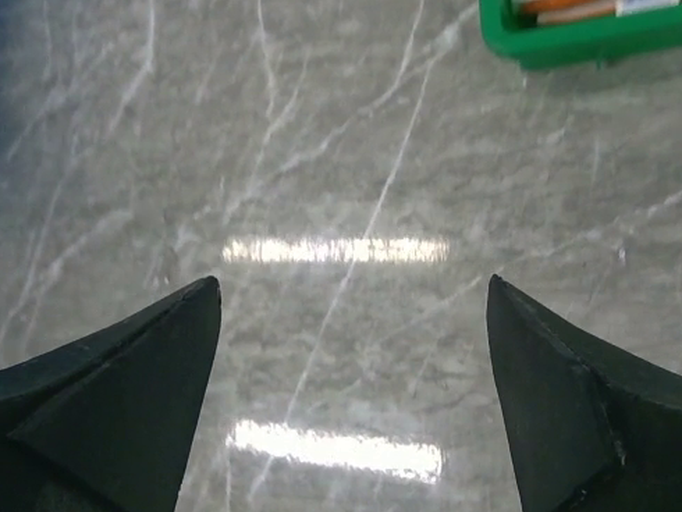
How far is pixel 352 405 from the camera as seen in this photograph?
0.370 metres

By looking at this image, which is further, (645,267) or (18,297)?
(18,297)

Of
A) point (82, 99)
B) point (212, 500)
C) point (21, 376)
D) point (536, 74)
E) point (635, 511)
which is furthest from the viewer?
point (82, 99)

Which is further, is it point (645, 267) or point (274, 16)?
point (274, 16)

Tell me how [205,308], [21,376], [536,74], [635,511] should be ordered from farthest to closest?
[536,74] → [205,308] → [21,376] → [635,511]

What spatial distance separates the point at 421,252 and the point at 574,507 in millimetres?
279

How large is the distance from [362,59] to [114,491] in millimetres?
354

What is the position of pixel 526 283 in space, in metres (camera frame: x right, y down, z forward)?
(0.115, 0.017, 0.333)

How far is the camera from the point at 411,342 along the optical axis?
0.358 metres

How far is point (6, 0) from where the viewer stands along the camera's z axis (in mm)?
556

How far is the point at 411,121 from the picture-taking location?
0.373 m

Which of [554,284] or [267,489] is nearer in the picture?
[554,284]

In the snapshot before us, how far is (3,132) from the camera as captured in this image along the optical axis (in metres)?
0.536

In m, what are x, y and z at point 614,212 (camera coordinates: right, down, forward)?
(0.164, -0.026, 0.317)

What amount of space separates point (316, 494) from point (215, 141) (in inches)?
10.69

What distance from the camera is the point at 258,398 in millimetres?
398

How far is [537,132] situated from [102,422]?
316 mm

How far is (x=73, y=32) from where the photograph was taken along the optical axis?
514 mm

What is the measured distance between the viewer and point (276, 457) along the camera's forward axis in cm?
38.8

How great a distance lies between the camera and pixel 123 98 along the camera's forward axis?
479 millimetres

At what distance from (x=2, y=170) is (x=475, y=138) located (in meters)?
0.447

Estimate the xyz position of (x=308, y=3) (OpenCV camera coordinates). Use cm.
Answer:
(-2.5, -19.6, 41.6)

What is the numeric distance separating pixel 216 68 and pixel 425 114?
7.26 inches
